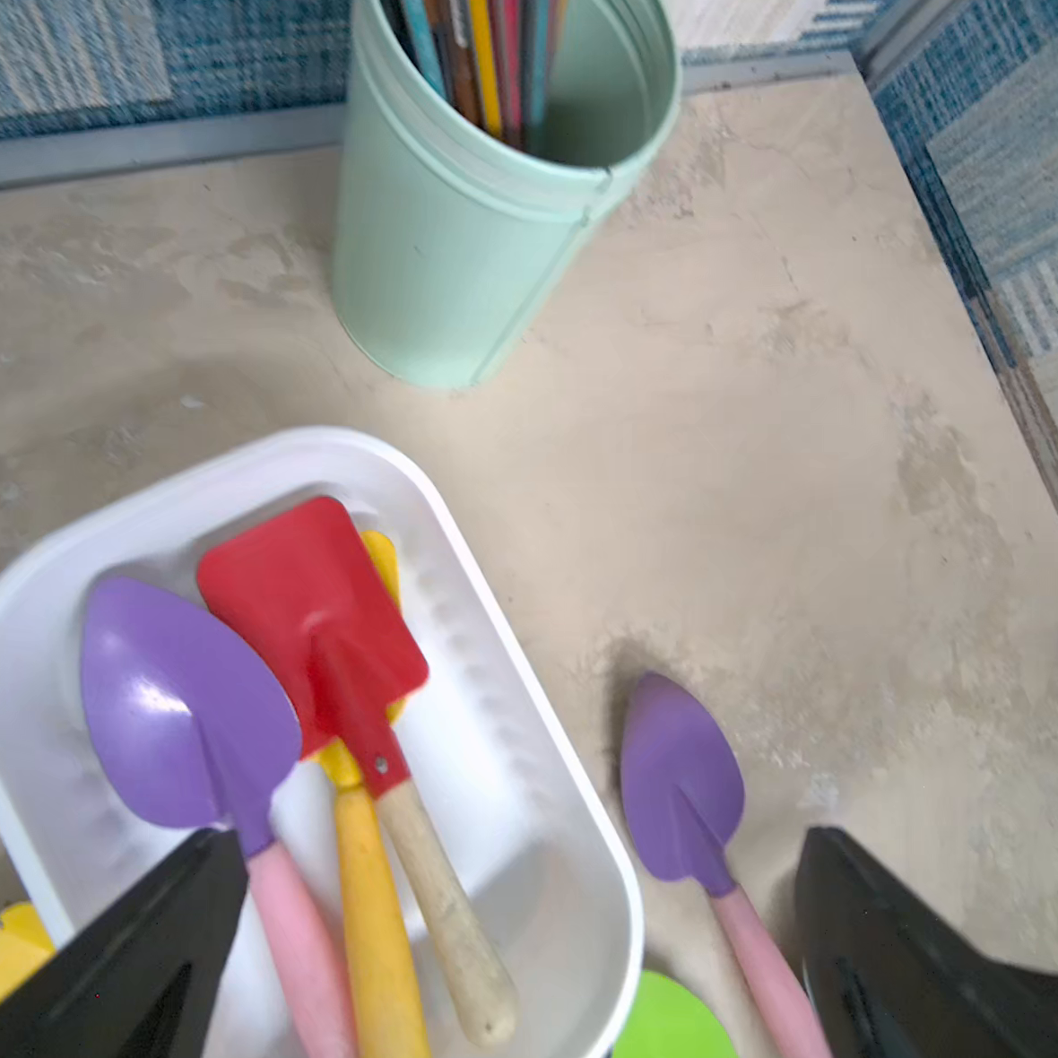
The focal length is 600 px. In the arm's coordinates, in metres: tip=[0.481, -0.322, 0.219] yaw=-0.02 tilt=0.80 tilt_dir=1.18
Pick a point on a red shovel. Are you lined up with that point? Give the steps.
Red shovel: at (291, 582)
Where the gripper would land, going straight down: (381, 754)
Gap right in the image ≈ -0.040 m
Gap up in the image ≈ 0.064 m
Image right, in the arm's axes = (cos(yaw), sin(yaw)) = (cos(-0.02), sin(-0.02)) = (1.000, -0.020)
Image up, in the arm's axes = (-sin(yaw), cos(yaw)) = (0.020, 1.000)
Move = gap right × image right + gap up × image up = -0.040 × (1.000, -0.020) + 0.064 × (0.020, 1.000) = (-0.039, 0.065) m
Target = tip + move = (0.481, -0.322) + (-0.039, 0.065) = (0.442, -0.257) m
Distance to move = √((-0.039)² + 0.065²) = 0.076 m
Lined up (within 0.02 m)? 0.076 ≥ 0.02, so no
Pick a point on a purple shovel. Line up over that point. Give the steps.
Purple shovel: at (680, 761)
Where the gripper would land, going straight down: (381, 754)
Gap right in the image ≈ 0.153 m
Gap up in the image ≈ -0.011 m
Image right, in the arm's axes = (cos(yaw), sin(yaw)) = (cos(-0.02), sin(-0.02)) = (1.000, -0.020)
Image up, in the arm's axes = (-sin(yaw), cos(yaw)) = (0.020, 1.000)
Move = gap right × image right + gap up × image up = 0.153 × (1.000, -0.020) + (-0.011) × (0.020, 1.000) = (0.153, -0.014) m
Target = tip + move = (0.481, -0.322) + (0.153, -0.014) = (0.634, -0.336) m
Distance to move = √(0.153² + (-0.014)²) = 0.154 m
Already lined up (within 0.02 m)? 0.154 ≥ 0.02, so no
